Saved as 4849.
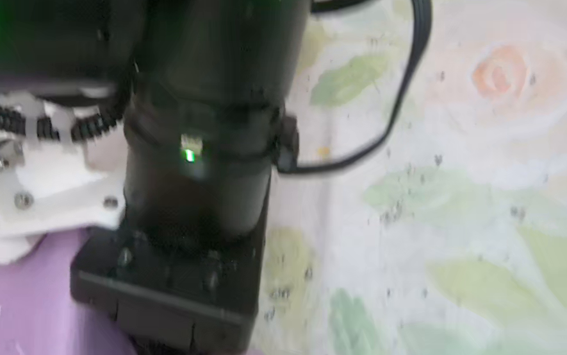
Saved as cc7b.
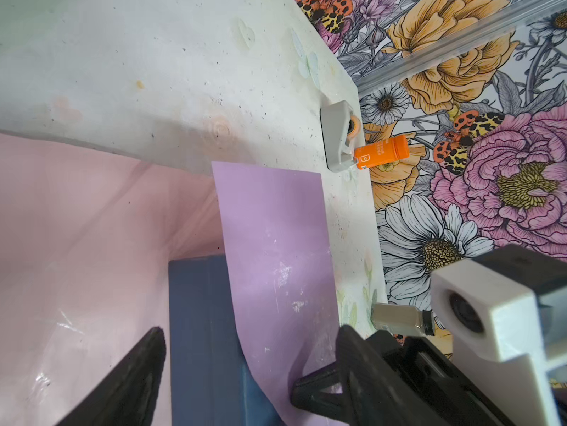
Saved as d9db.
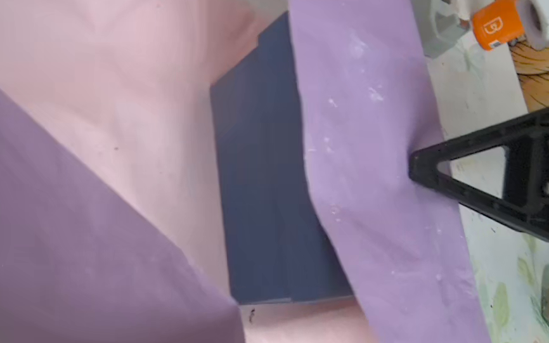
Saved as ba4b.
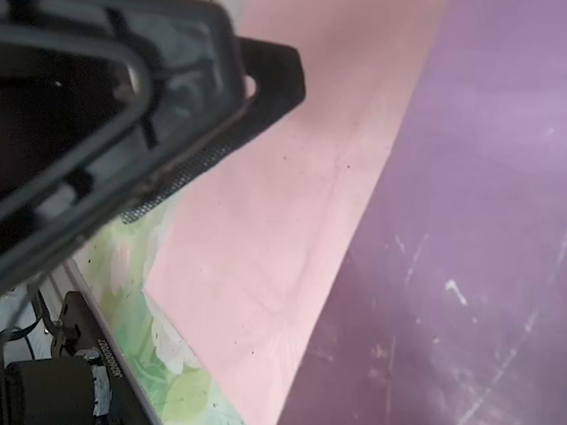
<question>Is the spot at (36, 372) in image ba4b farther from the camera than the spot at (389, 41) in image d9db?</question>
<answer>yes</answer>
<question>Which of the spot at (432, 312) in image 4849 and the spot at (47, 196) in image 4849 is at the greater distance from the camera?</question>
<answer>the spot at (432, 312) in image 4849</answer>
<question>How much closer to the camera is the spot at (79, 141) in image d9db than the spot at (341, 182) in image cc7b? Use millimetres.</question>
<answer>321 mm</answer>
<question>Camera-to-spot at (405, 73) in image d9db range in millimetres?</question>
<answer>about 274 mm</answer>
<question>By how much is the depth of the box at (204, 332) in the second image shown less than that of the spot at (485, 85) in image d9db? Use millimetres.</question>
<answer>429 mm</answer>
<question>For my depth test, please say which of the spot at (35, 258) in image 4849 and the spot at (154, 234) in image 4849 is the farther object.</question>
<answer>the spot at (35, 258) in image 4849</answer>
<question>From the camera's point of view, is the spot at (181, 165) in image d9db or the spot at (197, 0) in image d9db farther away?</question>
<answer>the spot at (197, 0) in image d9db</answer>
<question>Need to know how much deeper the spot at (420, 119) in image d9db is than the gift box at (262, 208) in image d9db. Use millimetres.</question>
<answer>about 51 mm</answer>
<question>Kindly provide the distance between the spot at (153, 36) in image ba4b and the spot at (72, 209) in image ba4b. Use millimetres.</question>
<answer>about 27 mm</answer>
